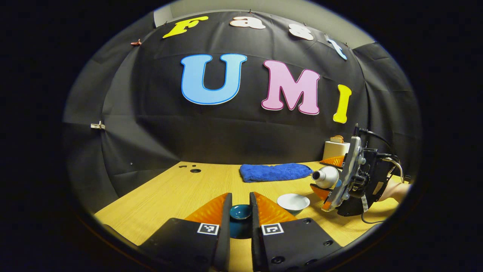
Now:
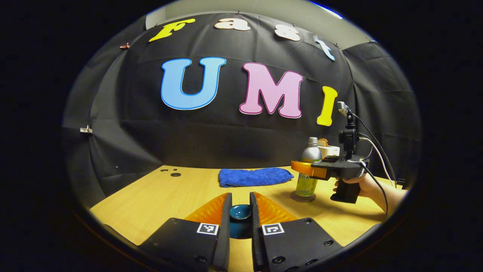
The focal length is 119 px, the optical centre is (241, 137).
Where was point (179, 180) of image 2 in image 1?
[200, 176]
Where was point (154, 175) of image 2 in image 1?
[173, 172]
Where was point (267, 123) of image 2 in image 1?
[288, 119]
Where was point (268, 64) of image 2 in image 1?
[286, 62]
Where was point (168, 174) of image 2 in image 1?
[187, 170]
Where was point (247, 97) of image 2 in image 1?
[269, 93]
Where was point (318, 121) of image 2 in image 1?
[334, 118]
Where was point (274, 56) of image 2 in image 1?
[291, 55]
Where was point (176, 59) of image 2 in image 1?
[195, 54]
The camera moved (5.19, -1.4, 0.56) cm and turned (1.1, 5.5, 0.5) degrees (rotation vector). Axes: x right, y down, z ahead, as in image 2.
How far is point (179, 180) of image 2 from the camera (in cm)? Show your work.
In image 1: (200, 176)
Lens distortion: too large to triangulate
Estimated depth ≈ 43.9 cm
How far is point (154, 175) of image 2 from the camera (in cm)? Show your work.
In image 1: (173, 172)
Lens distortion: too large to triangulate
Estimated depth ≈ 42.6 cm
